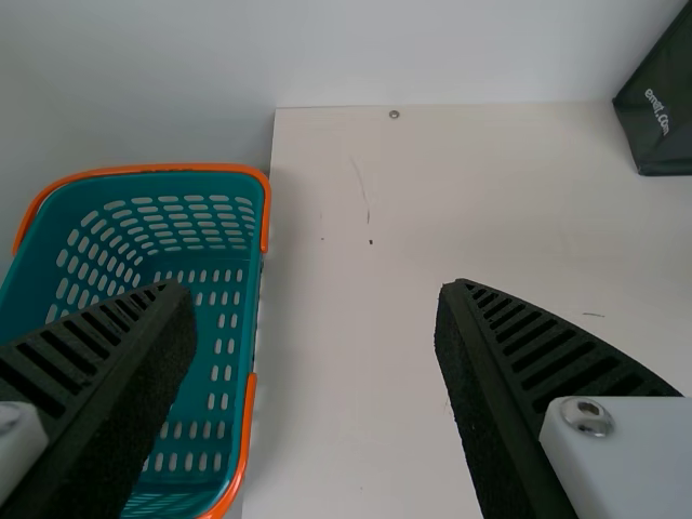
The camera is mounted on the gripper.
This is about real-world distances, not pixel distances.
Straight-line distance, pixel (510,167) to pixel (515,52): 144 mm.
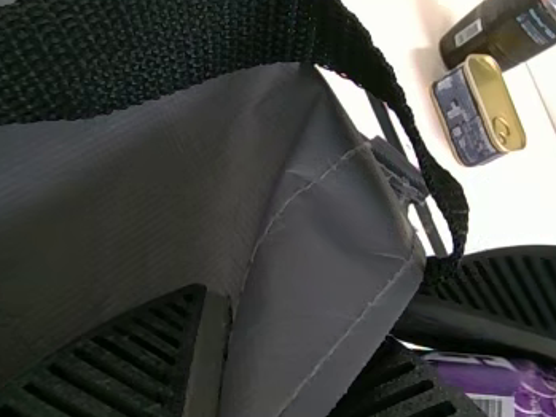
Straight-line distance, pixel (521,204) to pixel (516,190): 16 mm.
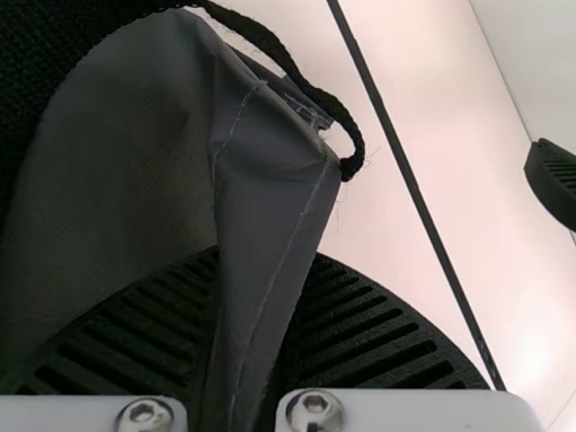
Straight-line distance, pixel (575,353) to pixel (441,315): 264 mm.
